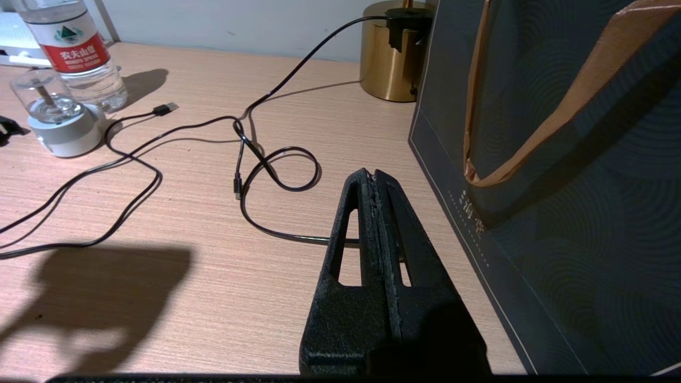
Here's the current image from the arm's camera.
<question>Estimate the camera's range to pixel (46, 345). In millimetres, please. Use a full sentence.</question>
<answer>The depth of pixel (46, 345) is 260 mm.</answer>
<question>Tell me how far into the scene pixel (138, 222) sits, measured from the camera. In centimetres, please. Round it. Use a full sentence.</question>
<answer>The z-distance from the camera to pixel (138, 222) is 34 cm.</answer>
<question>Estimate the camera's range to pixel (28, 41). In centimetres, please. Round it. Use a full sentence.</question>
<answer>The estimated depth of pixel (28, 41) from the camera is 52 cm.</answer>
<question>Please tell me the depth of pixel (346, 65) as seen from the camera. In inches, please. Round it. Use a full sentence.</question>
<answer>Measured from the camera, pixel (346, 65) is 23 in away.</answer>
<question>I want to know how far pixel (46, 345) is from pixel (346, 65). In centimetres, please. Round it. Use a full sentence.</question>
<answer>The distance from pixel (46, 345) to pixel (346, 65) is 51 cm.</answer>
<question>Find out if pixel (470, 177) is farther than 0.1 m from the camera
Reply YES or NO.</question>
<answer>YES.</answer>
